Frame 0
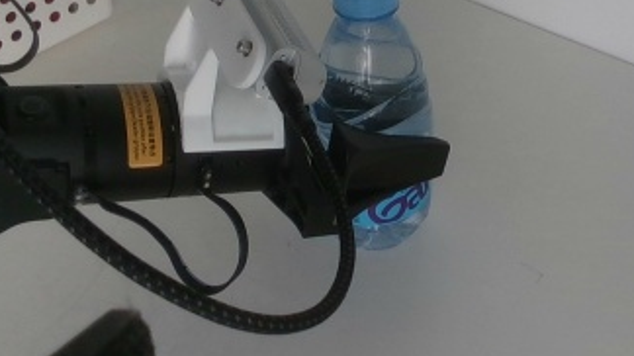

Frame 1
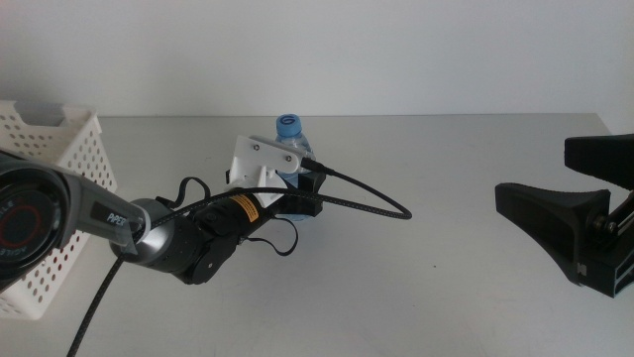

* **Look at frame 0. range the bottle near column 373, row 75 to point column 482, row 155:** 0.168 metres
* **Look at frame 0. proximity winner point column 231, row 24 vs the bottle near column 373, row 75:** Point column 231, row 24
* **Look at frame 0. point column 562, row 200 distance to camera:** 0.539 metres
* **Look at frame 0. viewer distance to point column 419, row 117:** 0.450 metres
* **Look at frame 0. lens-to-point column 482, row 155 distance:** 0.571 metres
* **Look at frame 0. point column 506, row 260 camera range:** 0.507 metres
